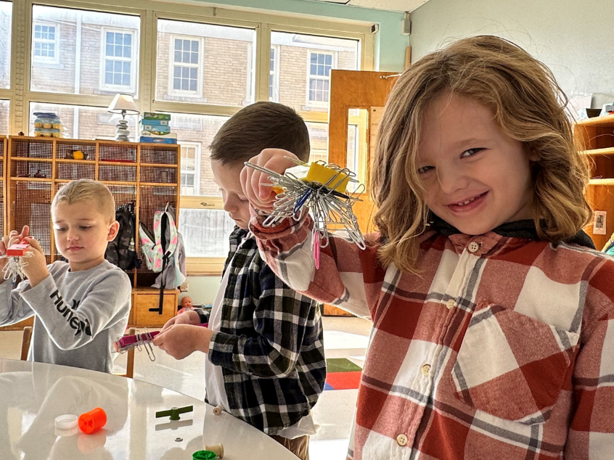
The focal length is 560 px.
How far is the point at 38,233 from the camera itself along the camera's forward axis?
4821 millimetres

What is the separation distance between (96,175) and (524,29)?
367 cm

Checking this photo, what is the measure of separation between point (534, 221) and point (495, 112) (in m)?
0.17

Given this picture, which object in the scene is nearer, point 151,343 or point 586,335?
point 586,335

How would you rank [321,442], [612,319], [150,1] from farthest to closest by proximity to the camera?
1. [150,1]
2. [321,442]
3. [612,319]

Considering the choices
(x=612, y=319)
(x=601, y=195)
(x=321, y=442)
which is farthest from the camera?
(x=601, y=195)

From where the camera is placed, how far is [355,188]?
825mm

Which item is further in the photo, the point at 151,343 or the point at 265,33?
the point at 265,33

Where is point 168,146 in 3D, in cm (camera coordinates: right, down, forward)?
(-125, -75, 489)

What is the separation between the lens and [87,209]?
5.77 feet

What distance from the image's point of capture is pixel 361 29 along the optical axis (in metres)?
5.84

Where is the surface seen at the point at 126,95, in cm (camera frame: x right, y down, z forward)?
(-172, -129, 516)

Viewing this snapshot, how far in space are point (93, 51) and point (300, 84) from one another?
2.07 metres

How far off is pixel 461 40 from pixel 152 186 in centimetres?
443

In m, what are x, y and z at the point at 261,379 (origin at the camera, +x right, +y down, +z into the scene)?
(-0.10, 0.32, 1.21)

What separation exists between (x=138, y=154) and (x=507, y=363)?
4442mm

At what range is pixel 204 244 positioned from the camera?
553 centimetres

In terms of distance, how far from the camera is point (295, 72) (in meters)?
5.74

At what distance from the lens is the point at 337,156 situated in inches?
209

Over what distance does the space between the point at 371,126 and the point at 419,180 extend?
4.63 meters

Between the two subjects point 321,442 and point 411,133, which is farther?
point 321,442

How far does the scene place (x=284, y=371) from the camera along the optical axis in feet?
3.64

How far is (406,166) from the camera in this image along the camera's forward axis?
857 mm
